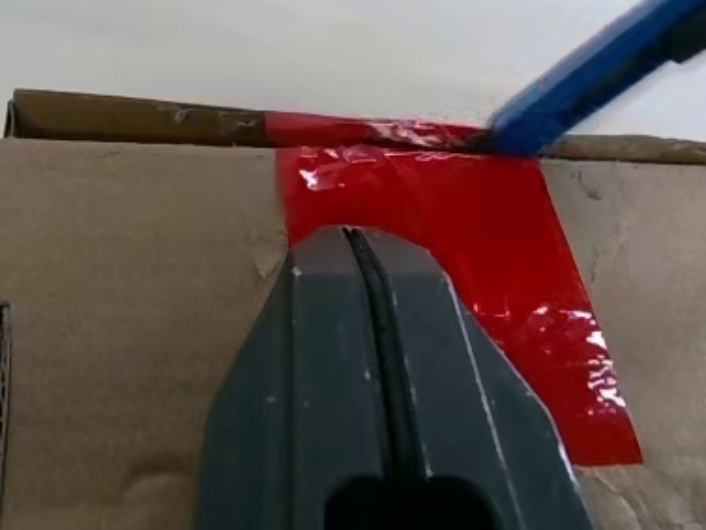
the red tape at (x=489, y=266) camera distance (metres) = 0.115
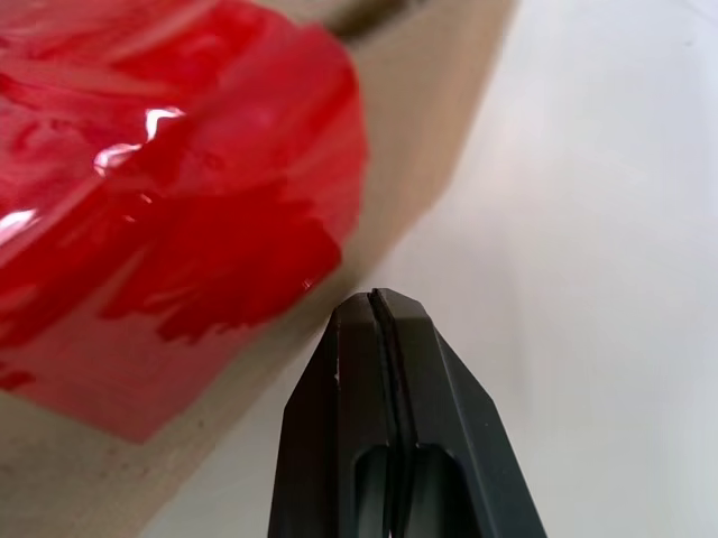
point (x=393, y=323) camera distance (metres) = 0.074
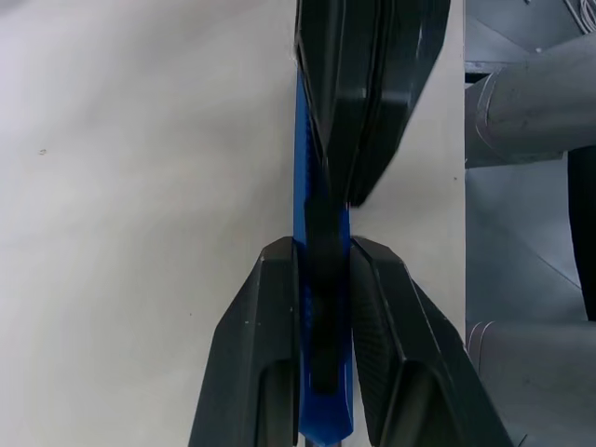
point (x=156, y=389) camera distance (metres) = 0.121
